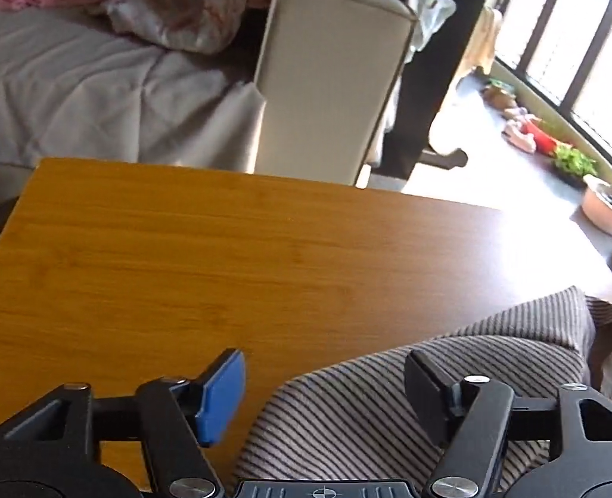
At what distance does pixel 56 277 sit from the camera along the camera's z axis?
250mm

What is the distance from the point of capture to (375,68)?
2.291 ft

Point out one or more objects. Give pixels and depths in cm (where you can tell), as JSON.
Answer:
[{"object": "sweater", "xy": [500, 377]}, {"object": "worktop", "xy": [202, 263], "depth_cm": 29.3}]

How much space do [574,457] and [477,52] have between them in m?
1.72

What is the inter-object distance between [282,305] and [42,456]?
0.733ft

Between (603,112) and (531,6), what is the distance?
4.182 ft

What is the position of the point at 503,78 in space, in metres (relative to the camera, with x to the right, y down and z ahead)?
(1.559, -1.362, 3.115)

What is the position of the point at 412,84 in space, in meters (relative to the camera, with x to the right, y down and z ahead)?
(0.317, -0.492, 1.246)

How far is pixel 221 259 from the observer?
299 millimetres

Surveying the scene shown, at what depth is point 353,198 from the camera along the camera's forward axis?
394 mm

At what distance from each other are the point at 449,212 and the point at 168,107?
1.649 ft

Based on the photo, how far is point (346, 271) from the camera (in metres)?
0.32

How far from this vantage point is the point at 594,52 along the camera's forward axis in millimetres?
2223

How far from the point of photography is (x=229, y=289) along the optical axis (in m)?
0.28

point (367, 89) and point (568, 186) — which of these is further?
point (568, 186)

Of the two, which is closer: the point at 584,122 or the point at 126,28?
the point at 126,28

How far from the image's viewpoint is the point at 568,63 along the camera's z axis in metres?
2.52

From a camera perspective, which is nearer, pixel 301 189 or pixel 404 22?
pixel 301 189
